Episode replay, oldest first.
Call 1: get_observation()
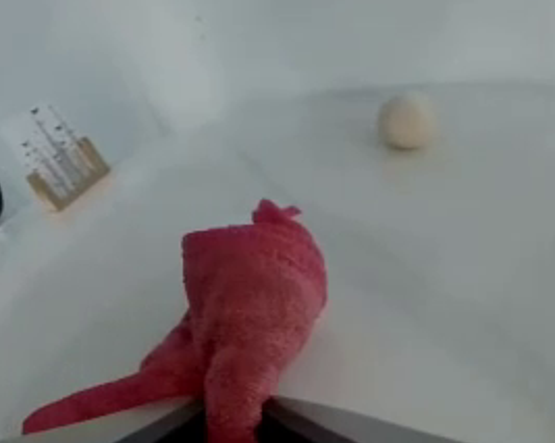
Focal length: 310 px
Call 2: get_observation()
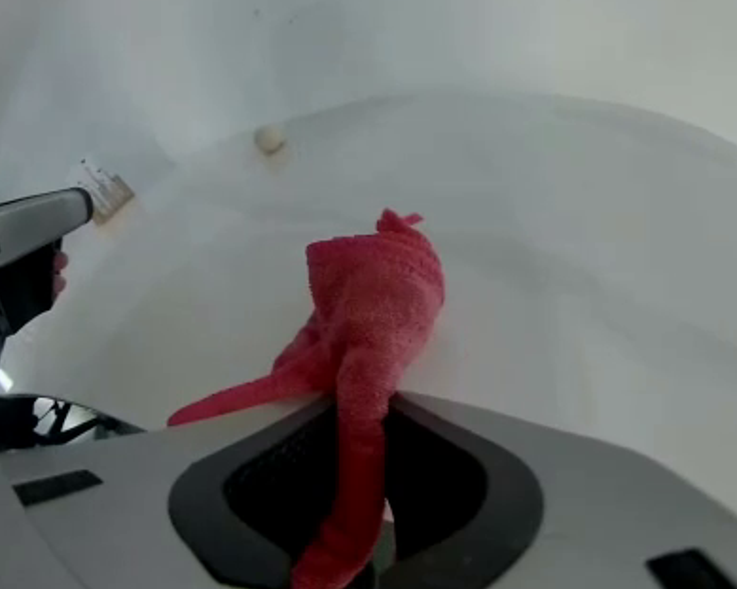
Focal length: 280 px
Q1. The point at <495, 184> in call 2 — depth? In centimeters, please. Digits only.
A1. 21.9

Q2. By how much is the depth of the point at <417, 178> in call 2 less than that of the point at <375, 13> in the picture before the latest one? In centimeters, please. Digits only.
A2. 4.6

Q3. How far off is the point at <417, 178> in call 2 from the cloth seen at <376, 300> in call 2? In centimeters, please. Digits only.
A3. 18.4

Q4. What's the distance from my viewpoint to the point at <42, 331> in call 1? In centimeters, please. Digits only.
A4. 18.6

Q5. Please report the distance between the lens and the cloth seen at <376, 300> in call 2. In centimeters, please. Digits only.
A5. 11.0

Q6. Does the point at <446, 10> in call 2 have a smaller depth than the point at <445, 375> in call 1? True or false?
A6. False

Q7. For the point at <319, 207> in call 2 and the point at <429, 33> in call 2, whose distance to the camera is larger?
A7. point at <429, 33> in call 2

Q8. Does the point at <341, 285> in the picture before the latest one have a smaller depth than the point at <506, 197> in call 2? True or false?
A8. True

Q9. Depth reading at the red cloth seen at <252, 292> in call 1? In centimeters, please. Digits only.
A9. 10.9

